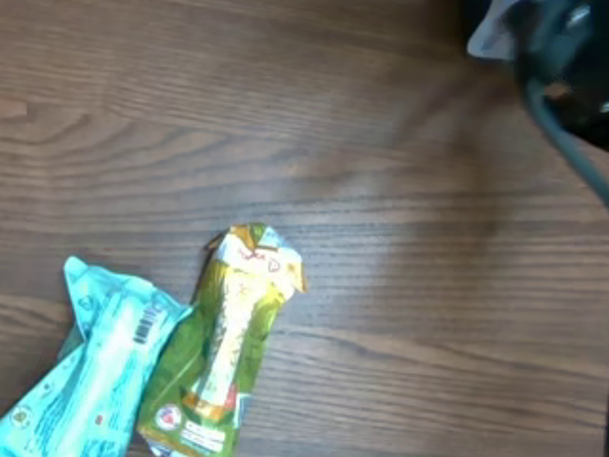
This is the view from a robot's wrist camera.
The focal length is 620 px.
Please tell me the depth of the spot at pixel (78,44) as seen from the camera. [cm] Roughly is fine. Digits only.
40

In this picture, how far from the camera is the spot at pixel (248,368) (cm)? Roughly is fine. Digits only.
36

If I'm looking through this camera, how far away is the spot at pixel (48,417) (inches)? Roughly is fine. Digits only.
13

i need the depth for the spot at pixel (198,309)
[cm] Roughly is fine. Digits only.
37

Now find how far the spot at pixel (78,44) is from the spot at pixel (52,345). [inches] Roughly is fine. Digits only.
8

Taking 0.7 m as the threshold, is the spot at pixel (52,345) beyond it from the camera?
no

